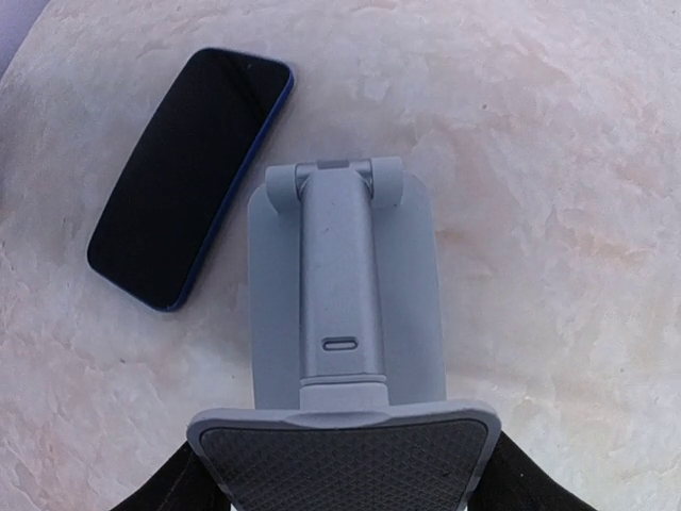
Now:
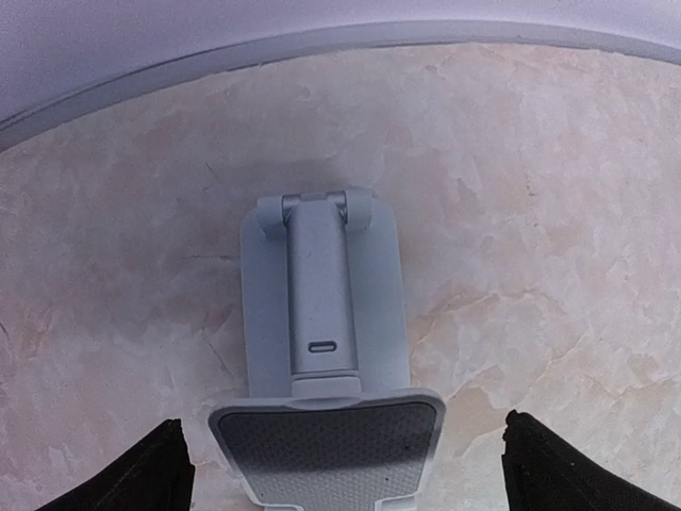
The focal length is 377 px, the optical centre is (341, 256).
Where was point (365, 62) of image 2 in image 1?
out of view
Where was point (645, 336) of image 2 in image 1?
[535, 30]
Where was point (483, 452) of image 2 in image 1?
[369, 16]
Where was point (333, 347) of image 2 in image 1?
moved
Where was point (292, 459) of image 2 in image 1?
on the gripper
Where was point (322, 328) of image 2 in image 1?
moved
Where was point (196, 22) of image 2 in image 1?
out of view
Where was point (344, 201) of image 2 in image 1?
moved
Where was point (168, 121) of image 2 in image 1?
out of view
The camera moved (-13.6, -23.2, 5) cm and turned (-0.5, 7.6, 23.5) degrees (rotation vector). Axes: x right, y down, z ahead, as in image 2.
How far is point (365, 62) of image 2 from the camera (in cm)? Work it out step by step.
In image 1: out of view, so can't triangulate
Depth by eye ≈ 17.9 cm
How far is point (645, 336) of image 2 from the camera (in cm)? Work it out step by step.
In image 1: (535, 30)
Lens distortion: too large to triangulate
Depth by eye ≈ 15.7 cm
